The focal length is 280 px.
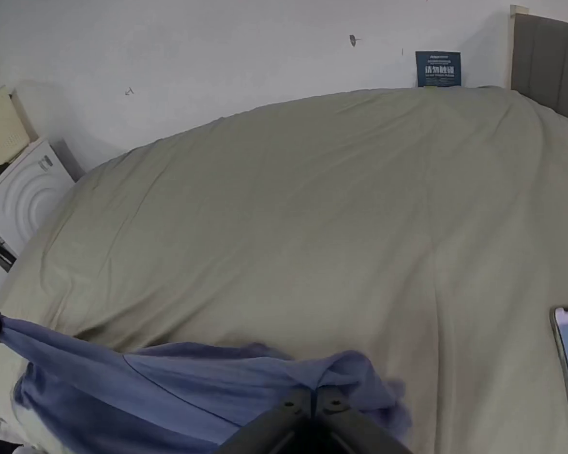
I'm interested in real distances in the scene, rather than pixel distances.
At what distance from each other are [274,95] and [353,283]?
3.148ft

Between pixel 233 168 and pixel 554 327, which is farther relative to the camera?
pixel 233 168

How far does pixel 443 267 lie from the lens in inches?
11.07

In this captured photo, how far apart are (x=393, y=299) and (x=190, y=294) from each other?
0.267m

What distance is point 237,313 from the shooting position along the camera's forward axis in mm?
320

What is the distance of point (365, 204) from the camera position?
39.7cm

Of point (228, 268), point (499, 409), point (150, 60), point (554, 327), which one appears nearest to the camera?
point (499, 409)

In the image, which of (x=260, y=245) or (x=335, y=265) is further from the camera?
(x=260, y=245)

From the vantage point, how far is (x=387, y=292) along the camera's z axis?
0.283 meters

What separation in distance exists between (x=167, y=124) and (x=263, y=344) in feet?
3.993

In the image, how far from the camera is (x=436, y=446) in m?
0.155

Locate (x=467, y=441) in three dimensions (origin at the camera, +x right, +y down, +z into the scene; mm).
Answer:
(154, 179, 146)

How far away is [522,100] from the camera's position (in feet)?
1.823

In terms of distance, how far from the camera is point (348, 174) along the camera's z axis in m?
0.468

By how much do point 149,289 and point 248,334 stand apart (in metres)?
0.207

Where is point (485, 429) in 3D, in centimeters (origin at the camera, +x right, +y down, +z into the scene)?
(17.4, 17.1, 14.7)

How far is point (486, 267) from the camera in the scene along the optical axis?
261mm

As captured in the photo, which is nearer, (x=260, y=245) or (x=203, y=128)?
(x=260, y=245)

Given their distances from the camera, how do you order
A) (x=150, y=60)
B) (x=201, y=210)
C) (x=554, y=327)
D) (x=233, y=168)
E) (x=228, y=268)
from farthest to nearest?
(x=150, y=60) → (x=233, y=168) → (x=201, y=210) → (x=228, y=268) → (x=554, y=327)

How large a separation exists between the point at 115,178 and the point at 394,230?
1.008 metres

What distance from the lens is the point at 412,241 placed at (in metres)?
0.322

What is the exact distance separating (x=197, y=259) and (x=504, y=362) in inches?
16.72

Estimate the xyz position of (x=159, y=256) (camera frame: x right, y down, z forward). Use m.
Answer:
(-0.220, 0.046, 0.454)
